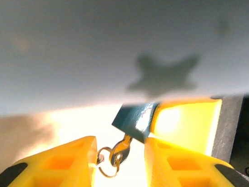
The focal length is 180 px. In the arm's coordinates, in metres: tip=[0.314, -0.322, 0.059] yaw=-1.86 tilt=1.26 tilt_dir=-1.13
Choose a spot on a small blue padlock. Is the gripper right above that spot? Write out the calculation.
Small blue padlock: at (136, 121)
Where the gripper would land: (56, 140)
Gap right in the picture ≈ -0.007 m, ignoring height (the point only appears right of the landing spot because of the viewpoint)
Gap up in the picture ≈ 0.013 m
Picture right, in the arm's axes = (cos(yaw), sin(yaw)) = (cos(-1.86), sin(-1.86)) = (-0.285, -0.958)
Picture up, in the arm's axes = (-sin(yaw), cos(yaw)) = (0.958, -0.285)
Move = gap right × picture right + gap up × picture up = -0.007 × (-0.285, -0.958) + 0.013 × (0.958, -0.285) = (0.014, 0.003) m
New position = tip + move = (0.314, -0.322) + (0.014, 0.003) = (0.328, -0.319) m
Distance to move = √(0.014² + 0.003²) = 0.014 m
Lined up (within 0.02 m)? 0.014 < 0.02, so yes
